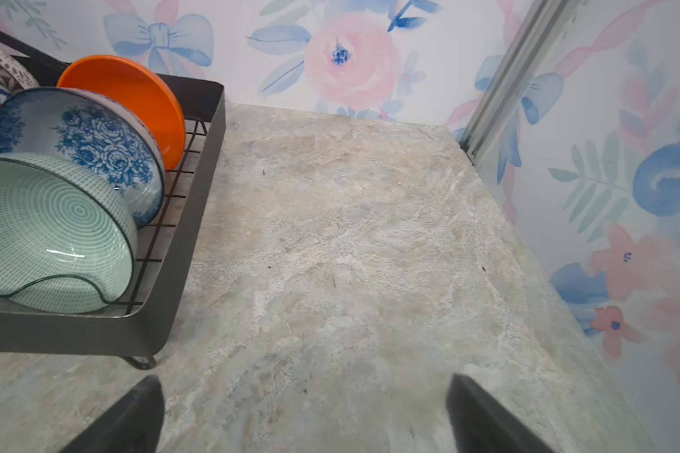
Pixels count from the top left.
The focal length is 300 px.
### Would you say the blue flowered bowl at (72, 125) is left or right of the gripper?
left

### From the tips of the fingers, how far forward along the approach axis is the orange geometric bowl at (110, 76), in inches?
9.4

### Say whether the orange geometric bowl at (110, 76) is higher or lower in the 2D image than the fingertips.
higher

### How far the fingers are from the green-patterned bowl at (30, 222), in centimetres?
23.8

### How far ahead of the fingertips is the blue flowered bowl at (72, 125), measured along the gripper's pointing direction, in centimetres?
20.2

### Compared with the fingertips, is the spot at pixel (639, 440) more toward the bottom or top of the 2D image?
bottom

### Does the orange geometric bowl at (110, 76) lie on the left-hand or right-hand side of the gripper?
left

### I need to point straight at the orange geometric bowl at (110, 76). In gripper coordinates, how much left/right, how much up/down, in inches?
left by 7.4, then up by 3.0

